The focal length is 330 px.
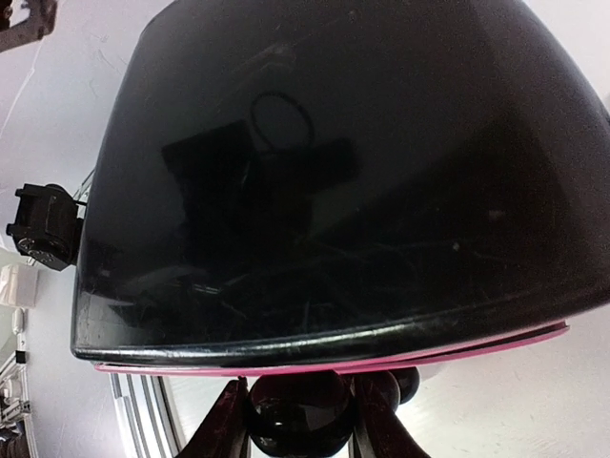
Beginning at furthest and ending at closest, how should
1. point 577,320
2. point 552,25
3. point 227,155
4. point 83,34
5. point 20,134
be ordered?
point 20,134, point 83,34, point 552,25, point 577,320, point 227,155

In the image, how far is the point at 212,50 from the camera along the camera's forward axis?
0.113 m

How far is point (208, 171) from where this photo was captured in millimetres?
91

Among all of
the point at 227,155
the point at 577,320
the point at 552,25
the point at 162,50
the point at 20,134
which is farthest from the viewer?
the point at 20,134

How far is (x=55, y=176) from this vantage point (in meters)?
0.476

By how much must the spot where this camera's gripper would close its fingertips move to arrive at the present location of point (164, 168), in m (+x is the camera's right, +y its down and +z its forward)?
(-0.044, -0.071, 0.006)

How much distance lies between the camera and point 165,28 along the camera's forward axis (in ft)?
0.466

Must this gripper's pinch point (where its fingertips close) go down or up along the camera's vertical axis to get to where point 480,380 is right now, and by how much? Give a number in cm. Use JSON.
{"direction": "down", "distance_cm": 4.7}

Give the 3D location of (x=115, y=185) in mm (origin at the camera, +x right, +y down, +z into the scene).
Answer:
(-69, -17, 110)

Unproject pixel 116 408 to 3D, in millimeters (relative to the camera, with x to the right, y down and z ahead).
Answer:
(-223, 219, 320)

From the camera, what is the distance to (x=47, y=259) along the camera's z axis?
30.7 centimetres

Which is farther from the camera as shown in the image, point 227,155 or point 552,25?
point 552,25

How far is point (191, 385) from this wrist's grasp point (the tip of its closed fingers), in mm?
249

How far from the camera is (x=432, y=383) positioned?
0.194 m

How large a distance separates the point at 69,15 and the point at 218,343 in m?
0.454

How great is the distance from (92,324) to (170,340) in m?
0.039

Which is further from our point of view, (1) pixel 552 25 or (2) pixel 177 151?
(1) pixel 552 25

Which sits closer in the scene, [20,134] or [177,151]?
[177,151]

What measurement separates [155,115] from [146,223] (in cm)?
4.6

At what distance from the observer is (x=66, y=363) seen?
1.382ft

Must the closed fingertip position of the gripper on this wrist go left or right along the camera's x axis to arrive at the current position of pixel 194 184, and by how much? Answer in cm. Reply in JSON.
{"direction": "left", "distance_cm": 3.1}

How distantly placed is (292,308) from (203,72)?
0.093 m

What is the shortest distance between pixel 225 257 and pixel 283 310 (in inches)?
0.82

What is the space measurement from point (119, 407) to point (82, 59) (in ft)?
1.490

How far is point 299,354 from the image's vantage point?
6.6cm

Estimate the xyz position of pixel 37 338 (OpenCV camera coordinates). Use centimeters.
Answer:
(-55.4, 22.9, 51.8)

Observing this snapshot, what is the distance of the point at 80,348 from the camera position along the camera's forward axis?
0.093 m
